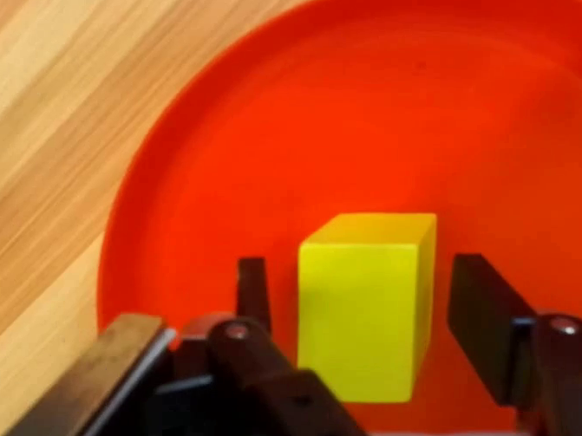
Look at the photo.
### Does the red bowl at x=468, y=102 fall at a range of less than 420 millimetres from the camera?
yep

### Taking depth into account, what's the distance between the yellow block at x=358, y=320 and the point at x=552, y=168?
78 millimetres

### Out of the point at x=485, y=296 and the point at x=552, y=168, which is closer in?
the point at x=485, y=296

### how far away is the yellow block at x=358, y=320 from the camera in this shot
154 millimetres

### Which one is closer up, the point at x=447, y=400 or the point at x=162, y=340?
the point at x=162, y=340

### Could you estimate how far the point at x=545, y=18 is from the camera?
170 millimetres

